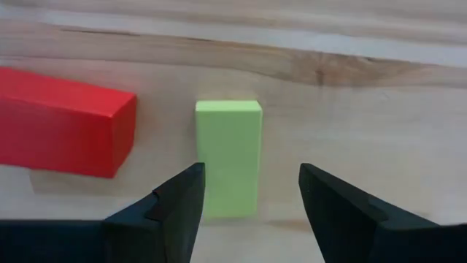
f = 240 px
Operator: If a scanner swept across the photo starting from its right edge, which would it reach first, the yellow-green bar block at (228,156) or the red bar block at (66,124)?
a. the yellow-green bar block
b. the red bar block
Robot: a
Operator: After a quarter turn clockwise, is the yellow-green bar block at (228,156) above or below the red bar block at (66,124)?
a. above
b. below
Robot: b
